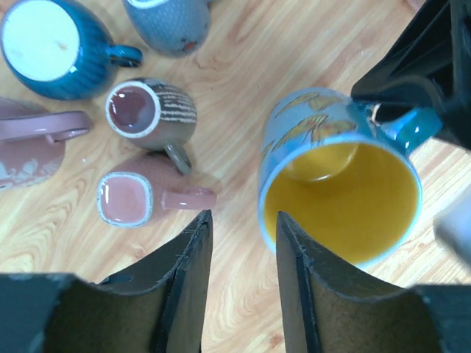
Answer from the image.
Q1. The pink dotted mug at <144, 187> is not as close as the blue mug at <339, 178> to which side edge of the photo, left or right?
[A] left
[B] right
A1. B

Q2. Of the blue mug at <339, 178> or the pink dotted mug at <144, 187>, which would a right-moving sweep hit last?
[A] the blue mug
[B] the pink dotted mug
A2. A

